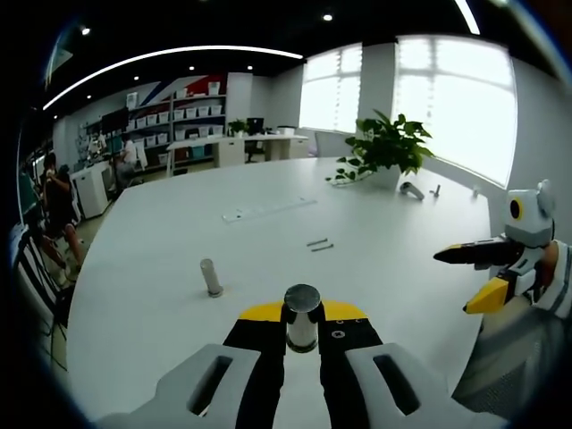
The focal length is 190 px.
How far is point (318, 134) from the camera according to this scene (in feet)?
4.333

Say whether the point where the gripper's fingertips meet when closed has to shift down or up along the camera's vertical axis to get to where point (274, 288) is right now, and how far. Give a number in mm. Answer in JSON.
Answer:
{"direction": "down", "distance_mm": 54}

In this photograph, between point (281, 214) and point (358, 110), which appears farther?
point (358, 110)

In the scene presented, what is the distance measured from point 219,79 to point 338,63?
10.765 feet

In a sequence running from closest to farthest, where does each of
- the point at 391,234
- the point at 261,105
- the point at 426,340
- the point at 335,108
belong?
1. the point at 426,340
2. the point at 391,234
3. the point at 335,108
4. the point at 261,105

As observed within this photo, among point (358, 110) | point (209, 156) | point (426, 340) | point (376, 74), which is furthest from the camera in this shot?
point (209, 156)

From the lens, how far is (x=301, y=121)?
3.998 meters

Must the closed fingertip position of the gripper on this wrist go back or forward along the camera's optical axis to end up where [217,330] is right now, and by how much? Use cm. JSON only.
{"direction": "forward", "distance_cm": 9.3}

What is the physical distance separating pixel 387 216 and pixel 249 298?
46.9cm

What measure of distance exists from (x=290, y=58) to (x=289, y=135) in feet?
8.077

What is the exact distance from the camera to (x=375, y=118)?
2348 millimetres

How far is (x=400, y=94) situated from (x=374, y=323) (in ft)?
9.362

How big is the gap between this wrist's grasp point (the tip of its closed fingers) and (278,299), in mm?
172

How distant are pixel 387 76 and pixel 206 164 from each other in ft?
13.987

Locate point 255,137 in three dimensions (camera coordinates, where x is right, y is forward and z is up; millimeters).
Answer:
(-724, 2858, 1342)

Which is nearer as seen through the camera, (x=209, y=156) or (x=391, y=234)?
(x=391, y=234)

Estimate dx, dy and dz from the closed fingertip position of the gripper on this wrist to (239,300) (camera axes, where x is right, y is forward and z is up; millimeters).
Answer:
(-95, 144, -66)

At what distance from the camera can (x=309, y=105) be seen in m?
3.650

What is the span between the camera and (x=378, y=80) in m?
2.070

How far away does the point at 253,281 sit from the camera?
300mm

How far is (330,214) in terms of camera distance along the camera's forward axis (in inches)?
21.03

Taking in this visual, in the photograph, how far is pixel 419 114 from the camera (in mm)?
1826

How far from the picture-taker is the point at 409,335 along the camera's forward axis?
0.679ft

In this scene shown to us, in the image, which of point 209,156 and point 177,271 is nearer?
point 177,271

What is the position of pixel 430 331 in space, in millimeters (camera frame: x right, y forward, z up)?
(207, 206, -178)

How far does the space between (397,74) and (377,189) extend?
2.398 meters

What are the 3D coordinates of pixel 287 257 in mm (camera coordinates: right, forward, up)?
(-23, 359, -75)
